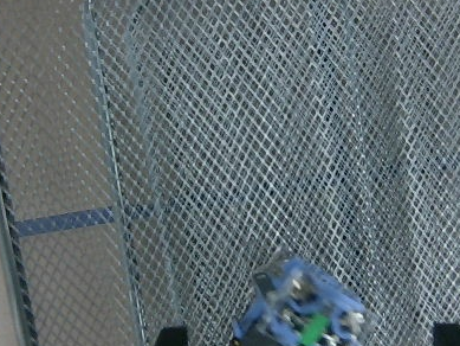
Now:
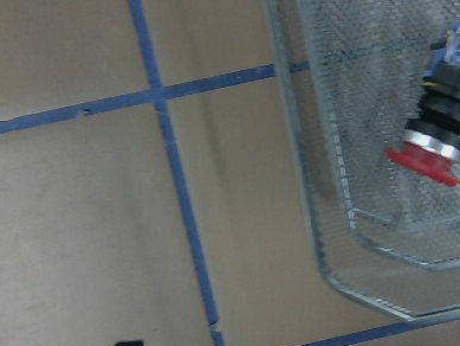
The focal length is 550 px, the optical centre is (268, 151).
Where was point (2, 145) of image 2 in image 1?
out of view
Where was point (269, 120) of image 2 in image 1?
[106, 275]
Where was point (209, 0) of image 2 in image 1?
[35, 125]
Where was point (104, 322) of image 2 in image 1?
out of view
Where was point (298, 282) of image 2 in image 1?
out of view
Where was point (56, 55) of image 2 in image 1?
out of view
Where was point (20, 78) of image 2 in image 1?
out of view
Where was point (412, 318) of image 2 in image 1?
out of view
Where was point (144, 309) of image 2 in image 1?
out of view
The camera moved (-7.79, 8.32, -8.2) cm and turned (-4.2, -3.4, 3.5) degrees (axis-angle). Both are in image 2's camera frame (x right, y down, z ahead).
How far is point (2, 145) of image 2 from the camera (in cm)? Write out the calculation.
Match in image 1: out of view, so can't triangulate
Estimated depth ~ 43.0 cm
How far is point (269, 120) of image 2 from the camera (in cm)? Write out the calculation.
Match in image 1: (106, 275)
Lens distortion: small
Corrected for the turn = (106, 275) rotated by (4.2, 3.4, -3.5) degrees = (149, 240)
Disparity in x = 149 - 269 = -120 px
Pixels from centre = 149 - 268 = -119 px
Depth = (focal length * move right - pixels from centre * move ahead) / disparity = (550 * (-7.79) - (-119) * (-8.2)) / (-120) = (-4284.5 - 975.8) / (-120) = -5260.3 / (-120) = 43.8 cm
